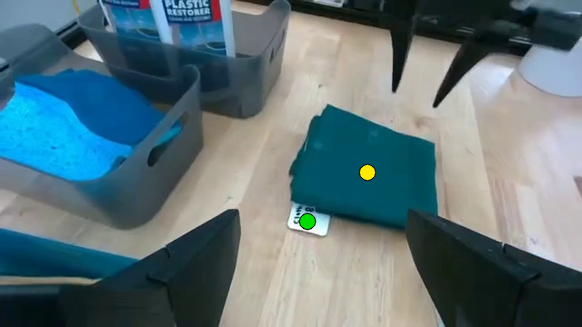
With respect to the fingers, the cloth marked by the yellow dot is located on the right.
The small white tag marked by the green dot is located 153 millimetres from the end effector's fingertips.
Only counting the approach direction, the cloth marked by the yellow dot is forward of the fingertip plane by 164 millimetres.
